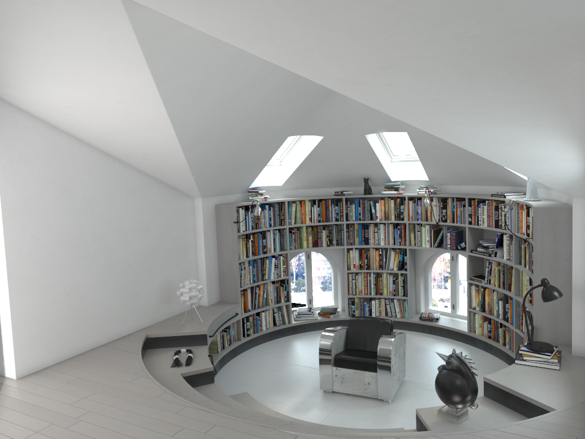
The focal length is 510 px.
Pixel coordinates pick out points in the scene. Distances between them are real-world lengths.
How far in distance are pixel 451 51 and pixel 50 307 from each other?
171 inches

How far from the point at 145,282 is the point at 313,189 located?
3054mm

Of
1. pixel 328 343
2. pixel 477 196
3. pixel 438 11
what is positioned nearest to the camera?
pixel 438 11

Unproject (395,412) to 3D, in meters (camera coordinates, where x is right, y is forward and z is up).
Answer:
(1.05, 5.19, -2.13)

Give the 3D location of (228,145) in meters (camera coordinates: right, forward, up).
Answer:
(-0.71, 5.63, 0.65)

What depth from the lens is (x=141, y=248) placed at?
6.02m

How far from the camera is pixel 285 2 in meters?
2.65

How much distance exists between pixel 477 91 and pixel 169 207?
430 cm

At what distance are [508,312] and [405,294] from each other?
1678 mm

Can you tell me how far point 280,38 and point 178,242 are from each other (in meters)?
4.13

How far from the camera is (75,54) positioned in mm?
3551

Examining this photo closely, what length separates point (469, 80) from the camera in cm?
307

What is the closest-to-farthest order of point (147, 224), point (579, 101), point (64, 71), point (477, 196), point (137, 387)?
point (579, 101), point (64, 71), point (137, 387), point (147, 224), point (477, 196)

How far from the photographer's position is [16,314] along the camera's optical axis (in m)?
4.69

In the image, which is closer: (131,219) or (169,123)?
(169,123)

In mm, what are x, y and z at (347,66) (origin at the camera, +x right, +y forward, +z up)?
(341, 3132, 855)

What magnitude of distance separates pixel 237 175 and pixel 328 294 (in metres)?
20.4

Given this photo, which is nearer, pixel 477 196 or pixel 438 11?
pixel 438 11

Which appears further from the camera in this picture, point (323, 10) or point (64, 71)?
point (64, 71)

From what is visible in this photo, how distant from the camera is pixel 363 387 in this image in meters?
5.49

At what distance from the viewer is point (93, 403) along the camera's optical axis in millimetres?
4146

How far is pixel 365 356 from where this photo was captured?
18.2ft

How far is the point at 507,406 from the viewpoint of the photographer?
13.6 ft
